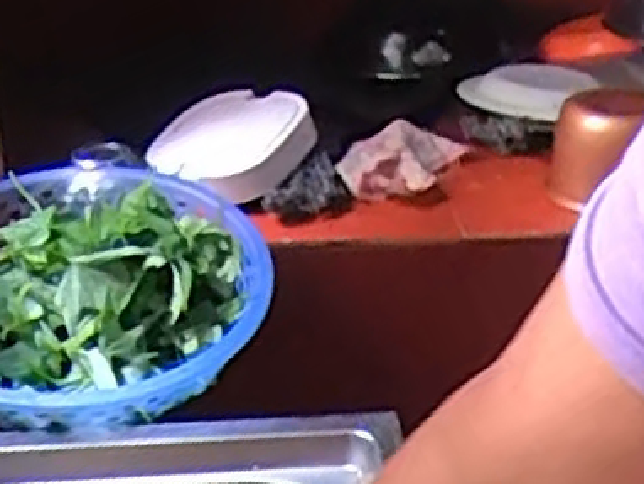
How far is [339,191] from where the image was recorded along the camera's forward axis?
107.7cm

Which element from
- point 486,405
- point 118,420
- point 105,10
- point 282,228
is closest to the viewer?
point 486,405

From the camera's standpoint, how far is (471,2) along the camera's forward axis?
181.3 centimetres

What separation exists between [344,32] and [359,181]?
26.23 inches

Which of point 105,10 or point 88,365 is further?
point 105,10

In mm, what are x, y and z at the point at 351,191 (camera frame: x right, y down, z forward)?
(30, -52, 1085)

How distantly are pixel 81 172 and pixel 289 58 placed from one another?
31.02 inches

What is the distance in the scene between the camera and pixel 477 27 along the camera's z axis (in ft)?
6.089

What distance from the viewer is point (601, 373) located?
30.0cm

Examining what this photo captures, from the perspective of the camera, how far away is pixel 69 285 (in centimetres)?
82.3

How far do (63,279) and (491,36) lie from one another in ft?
4.048

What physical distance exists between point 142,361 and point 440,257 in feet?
1.159

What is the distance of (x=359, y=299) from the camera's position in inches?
40.85

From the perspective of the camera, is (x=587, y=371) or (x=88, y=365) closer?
(x=587, y=371)

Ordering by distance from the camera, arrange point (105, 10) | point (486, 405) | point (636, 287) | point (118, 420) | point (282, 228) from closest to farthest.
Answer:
point (636, 287), point (486, 405), point (118, 420), point (282, 228), point (105, 10)

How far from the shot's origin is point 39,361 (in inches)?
32.18

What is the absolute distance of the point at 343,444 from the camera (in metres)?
0.774

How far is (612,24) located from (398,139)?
47.9 centimetres

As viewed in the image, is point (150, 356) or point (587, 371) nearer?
point (587, 371)

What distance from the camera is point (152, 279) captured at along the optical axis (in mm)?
839

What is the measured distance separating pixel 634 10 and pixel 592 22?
74 millimetres

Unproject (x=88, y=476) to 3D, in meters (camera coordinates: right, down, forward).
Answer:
(-0.167, 0.167, 0.758)

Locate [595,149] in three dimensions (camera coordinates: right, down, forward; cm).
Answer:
(27.1, -9.2, 105.6)
